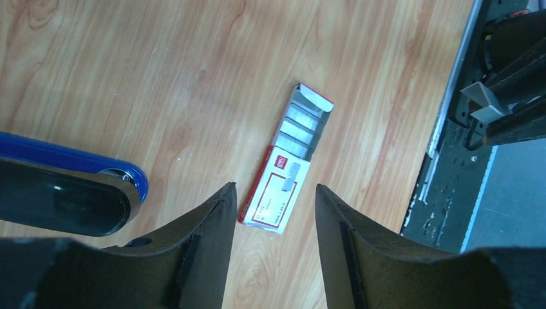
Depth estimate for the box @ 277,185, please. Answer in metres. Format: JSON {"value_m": 0.230}
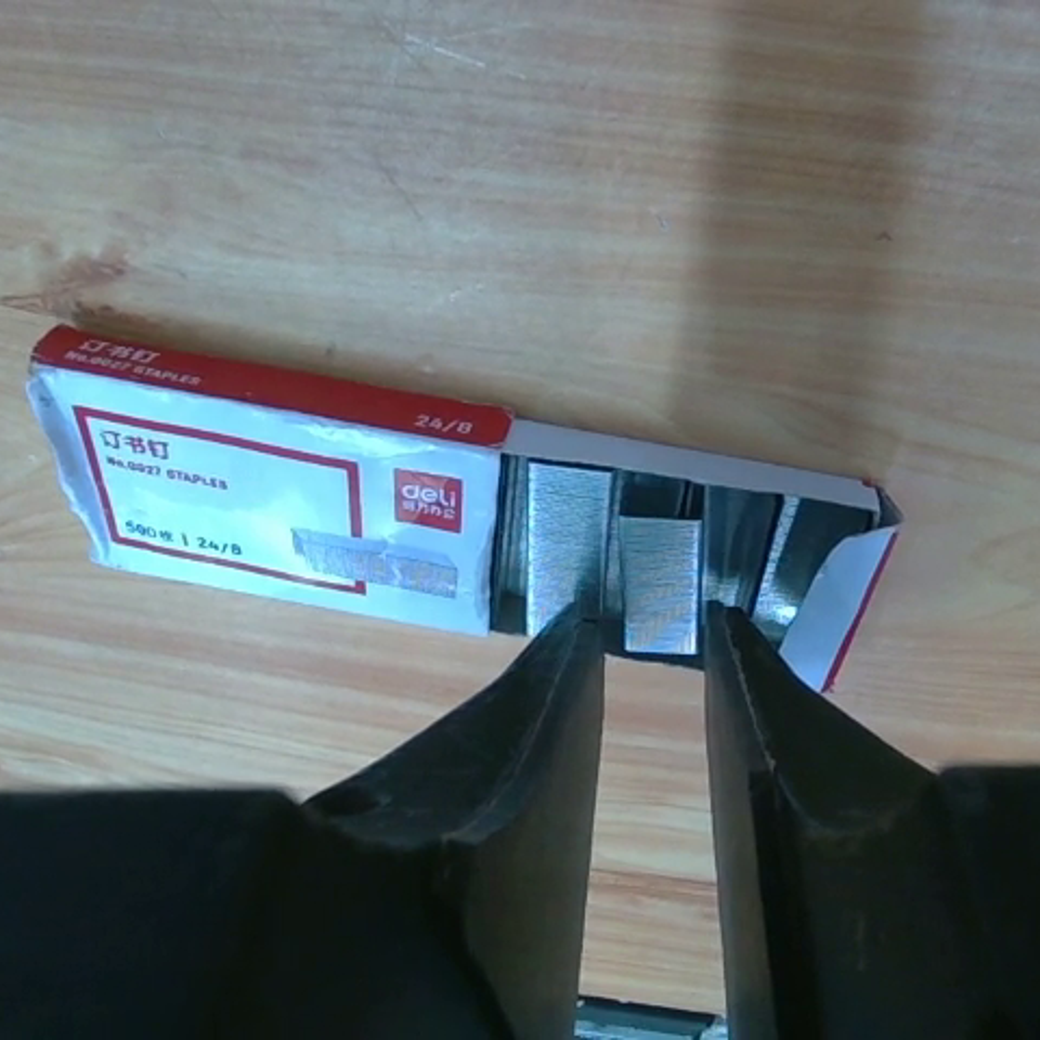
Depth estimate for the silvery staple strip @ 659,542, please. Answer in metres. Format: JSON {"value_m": 0.138}
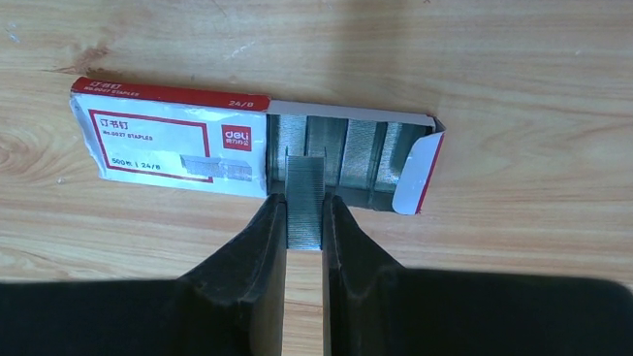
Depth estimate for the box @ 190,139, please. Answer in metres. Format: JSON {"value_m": 0.144}
